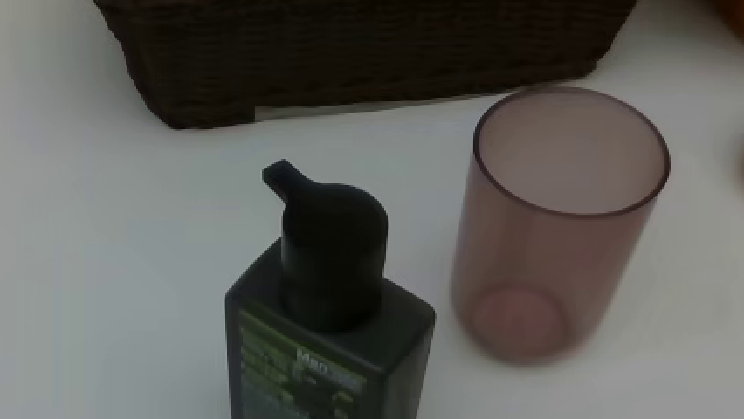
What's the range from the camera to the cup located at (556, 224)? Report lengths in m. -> The depth is 0.362 m.
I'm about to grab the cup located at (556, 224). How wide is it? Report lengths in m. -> Just about 0.065 m.
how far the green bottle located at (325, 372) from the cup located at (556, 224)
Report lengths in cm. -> Approximately 9.9 cm.
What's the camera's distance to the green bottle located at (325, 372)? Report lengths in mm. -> The depth is 332 mm.
